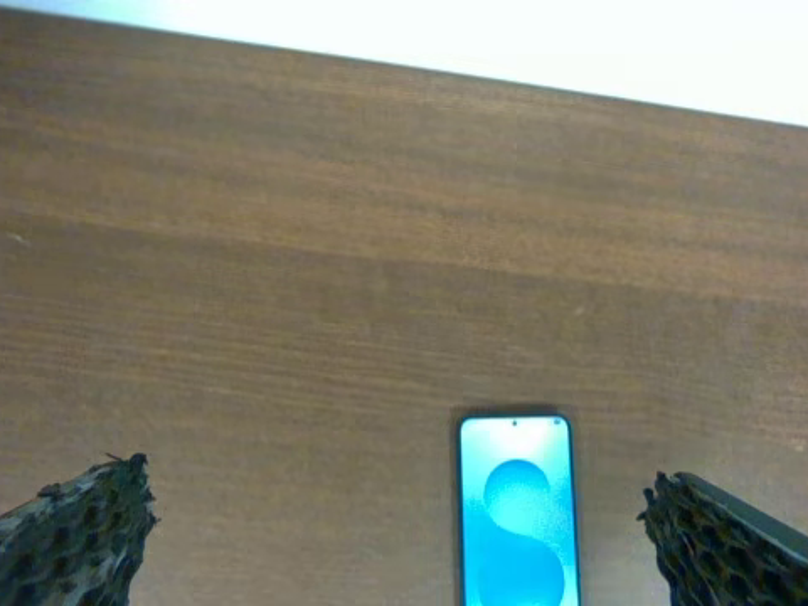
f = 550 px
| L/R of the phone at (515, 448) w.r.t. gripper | Right. |
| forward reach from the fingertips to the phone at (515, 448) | 20.9 cm. |
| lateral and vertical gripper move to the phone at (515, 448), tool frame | 6.9 cm right, 17.0 cm down. |
